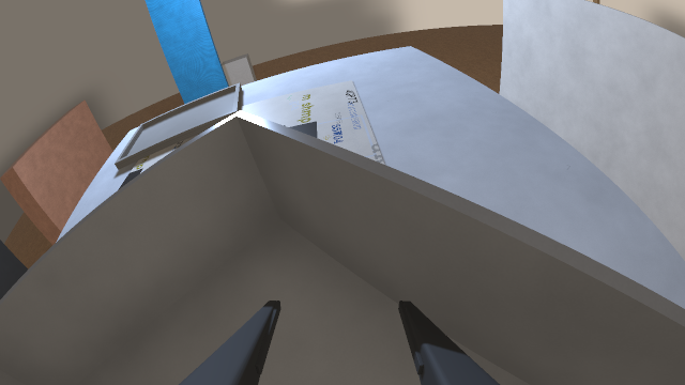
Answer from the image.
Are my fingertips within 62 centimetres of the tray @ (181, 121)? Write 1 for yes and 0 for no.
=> 1
